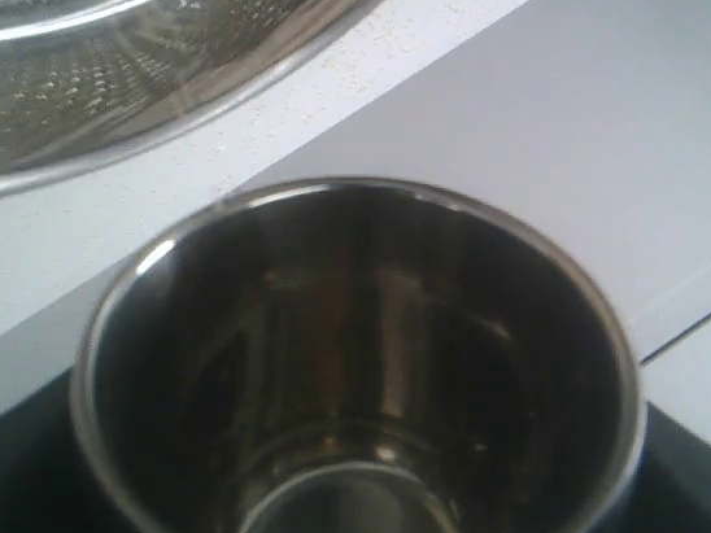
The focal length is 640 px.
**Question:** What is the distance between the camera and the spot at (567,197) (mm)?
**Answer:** It's roughly 880 mm from the lens.

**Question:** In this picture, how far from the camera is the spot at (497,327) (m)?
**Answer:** I'd say 0.108 m.

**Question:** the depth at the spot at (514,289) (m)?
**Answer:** Somewhere near 0.103 m.

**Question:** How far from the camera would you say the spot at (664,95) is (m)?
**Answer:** I'd estimate 0.881 m.

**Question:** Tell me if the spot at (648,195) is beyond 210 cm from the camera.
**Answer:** no

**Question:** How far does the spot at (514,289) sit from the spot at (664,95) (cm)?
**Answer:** About 90.9 cm.

